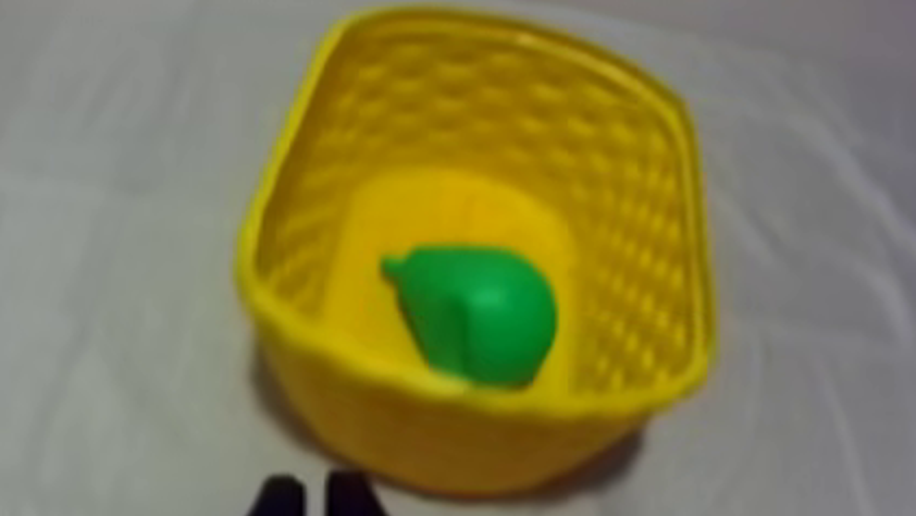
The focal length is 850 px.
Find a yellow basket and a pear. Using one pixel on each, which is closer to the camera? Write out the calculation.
Yellow basket: at (479, 133), depth ≈ 44.5 cm
Pear: at (479, 305), depth ≈ 37.8 cm
Comparison: 37.8 < 44.5
Closer: pear
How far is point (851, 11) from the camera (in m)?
0.551
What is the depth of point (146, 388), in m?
0.380
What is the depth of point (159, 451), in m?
0.363
